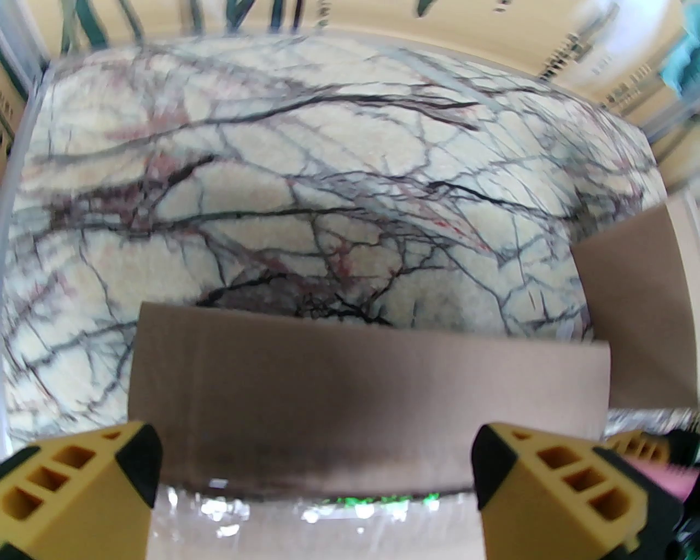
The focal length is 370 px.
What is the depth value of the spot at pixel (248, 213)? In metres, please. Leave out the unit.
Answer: 0.305
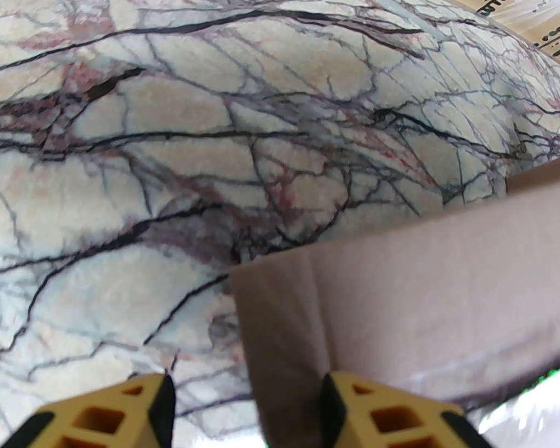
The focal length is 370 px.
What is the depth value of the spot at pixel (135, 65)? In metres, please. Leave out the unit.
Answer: 0.250
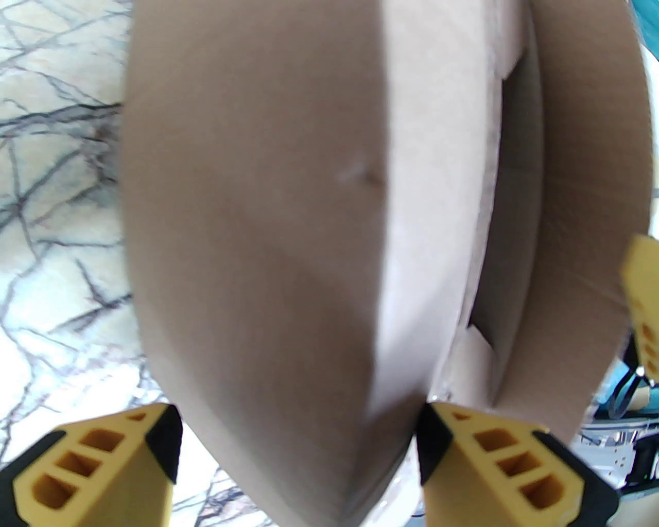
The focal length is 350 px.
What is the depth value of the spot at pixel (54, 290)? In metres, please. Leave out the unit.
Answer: 0.158
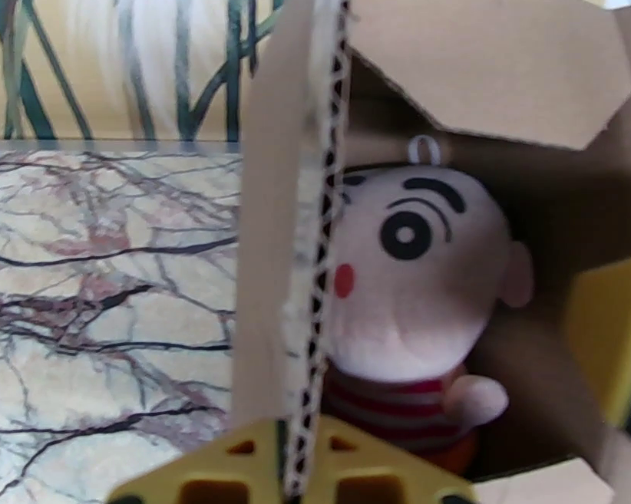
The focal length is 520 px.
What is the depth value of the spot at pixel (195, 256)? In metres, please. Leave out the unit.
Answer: 0.467
